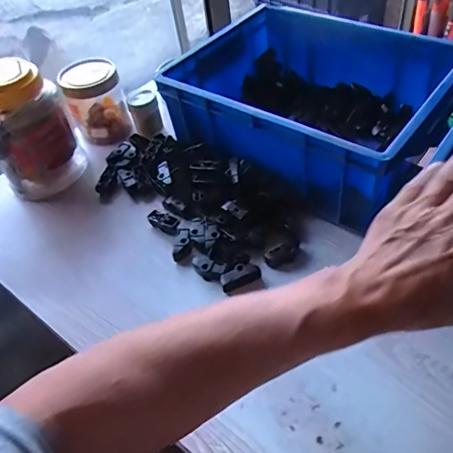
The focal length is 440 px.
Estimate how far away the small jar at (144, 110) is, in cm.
67.2
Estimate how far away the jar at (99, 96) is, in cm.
67.9
